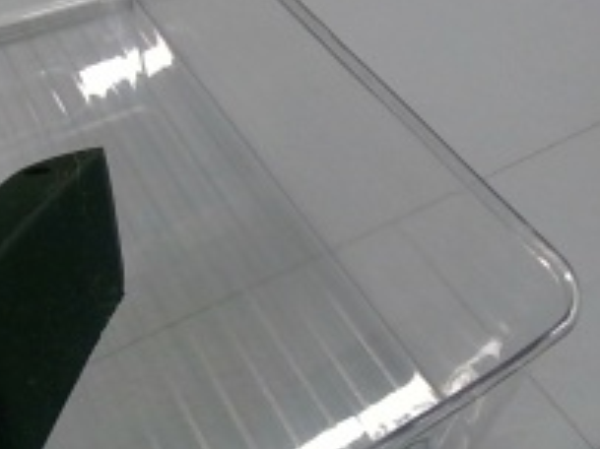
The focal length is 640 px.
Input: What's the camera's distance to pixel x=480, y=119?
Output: The camera is 23.7 cm from pixel x=480, y=119.
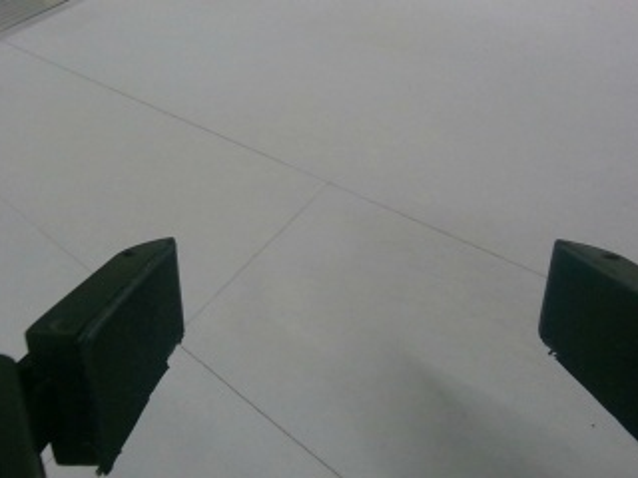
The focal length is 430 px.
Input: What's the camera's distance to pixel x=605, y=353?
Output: The camera is 7.7 cm from pixel x=605, y=353.
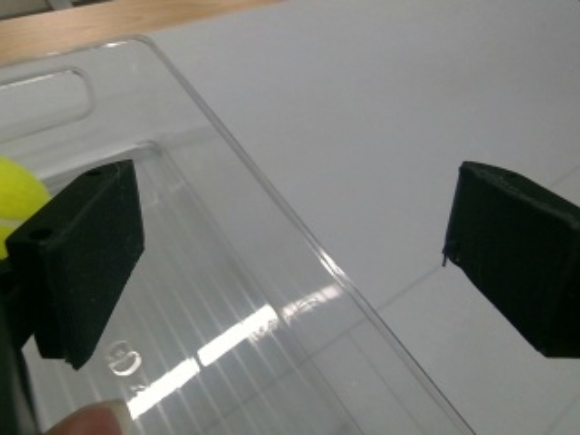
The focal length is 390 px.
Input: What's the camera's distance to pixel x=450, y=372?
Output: The camera is 19.9 cm from pixel x=450, y=372.
